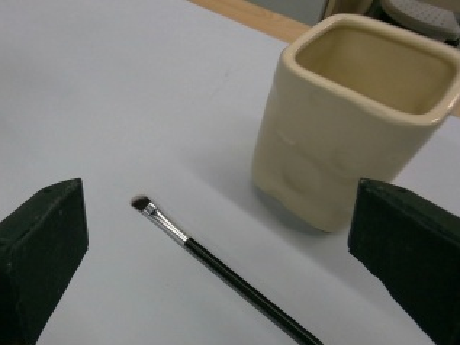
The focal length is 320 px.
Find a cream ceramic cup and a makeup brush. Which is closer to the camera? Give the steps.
Cream ceramic cup: at (347, 115), depth ~ 14.6 cm
Makeup brush: at (224, 274), depth ~ 19.8 cm
Comparison: 14.6 < 19.8
Closer to the camera: cream ceramic cup
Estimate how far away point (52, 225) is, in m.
0.075
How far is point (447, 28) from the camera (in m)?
1.393
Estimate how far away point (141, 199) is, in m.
0.233
